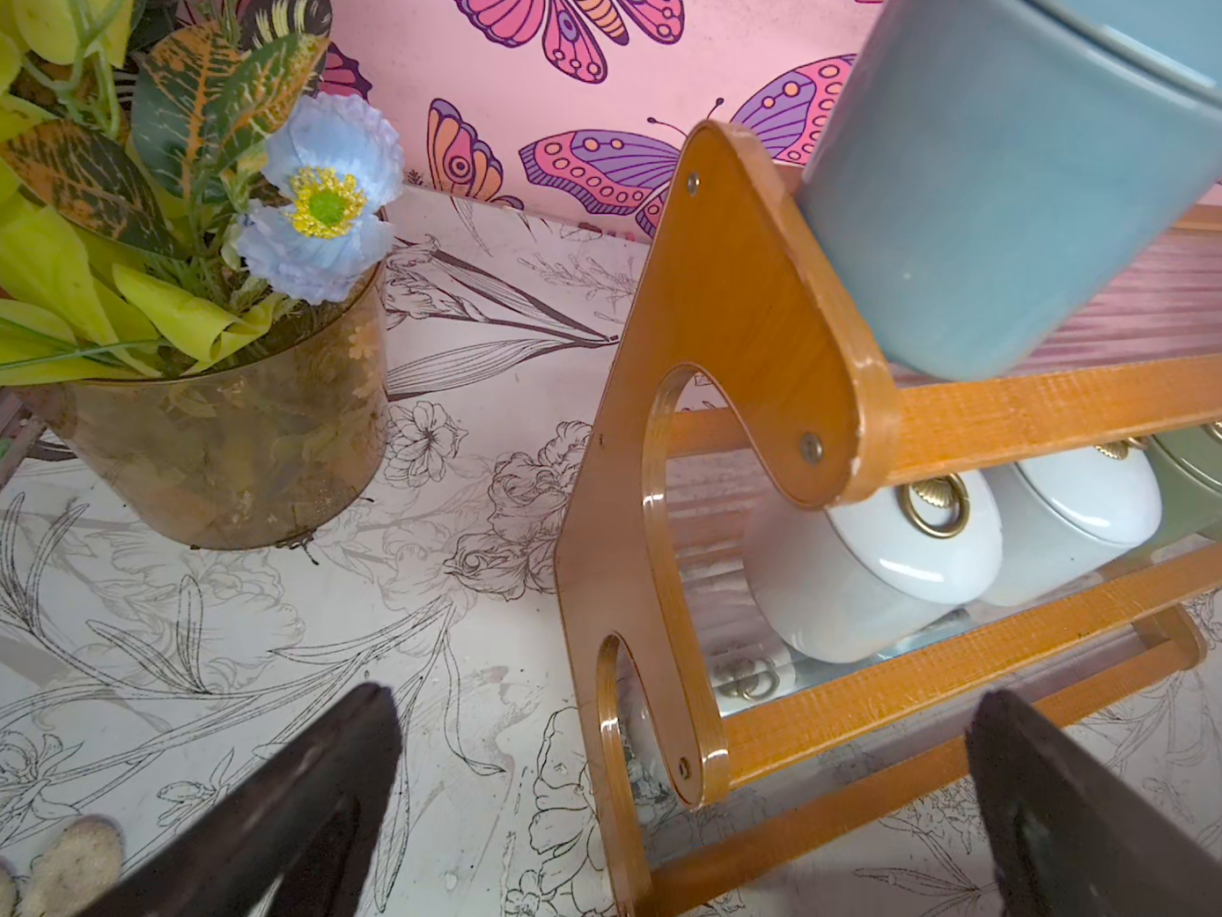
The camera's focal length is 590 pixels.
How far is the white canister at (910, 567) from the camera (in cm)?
21.7
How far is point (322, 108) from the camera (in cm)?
19.6
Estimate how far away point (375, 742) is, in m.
0.085
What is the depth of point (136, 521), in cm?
33.5
